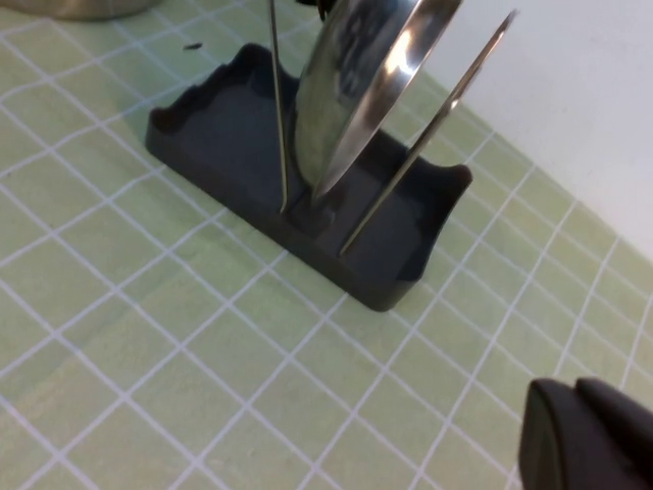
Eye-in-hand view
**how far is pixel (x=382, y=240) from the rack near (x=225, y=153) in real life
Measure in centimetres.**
Roughly 12.8 cm.

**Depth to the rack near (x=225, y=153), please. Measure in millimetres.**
Around 434 mm.

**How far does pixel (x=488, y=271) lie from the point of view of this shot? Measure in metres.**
I'd say 0.471 m.

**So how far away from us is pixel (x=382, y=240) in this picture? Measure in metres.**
Close to 0.447 m.

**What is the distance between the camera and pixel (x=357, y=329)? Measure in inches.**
Somewhere near 15.4 in.

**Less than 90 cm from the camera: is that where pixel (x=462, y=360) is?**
Yep.

